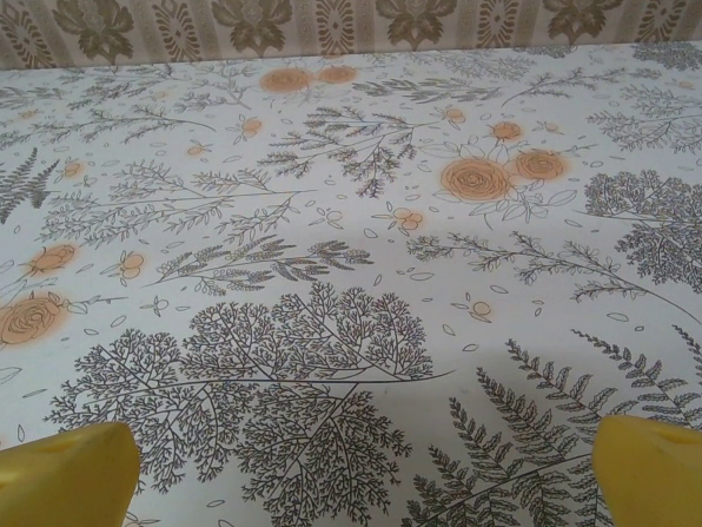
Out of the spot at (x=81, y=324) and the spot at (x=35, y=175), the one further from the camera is the spot at (x=35, y=175).
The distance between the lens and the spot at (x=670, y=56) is 355 millimeters.
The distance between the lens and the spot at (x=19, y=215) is 269 millimeters.
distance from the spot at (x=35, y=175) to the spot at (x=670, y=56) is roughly 470 millimeters
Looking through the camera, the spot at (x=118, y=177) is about 287 millimeters away.
